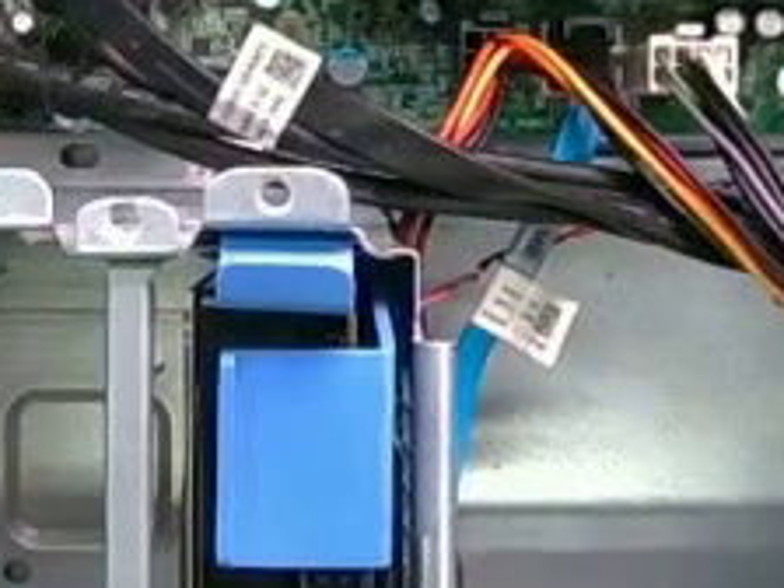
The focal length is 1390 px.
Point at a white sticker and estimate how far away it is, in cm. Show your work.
Pixel: (267, 82)
Edges: (242, 133), (289, 39)
Span in the image = sqrt((289 - 242)^2 + (133 - 39)^2) = 105 px
Actual span ≈ 1.8 cm
Depth = focal length * actual span / span in the image = 1390 * 1.8 / 105 = 23.8 cm
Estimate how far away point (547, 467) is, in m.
0.322
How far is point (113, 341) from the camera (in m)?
0.168
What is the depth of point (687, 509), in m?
0.322
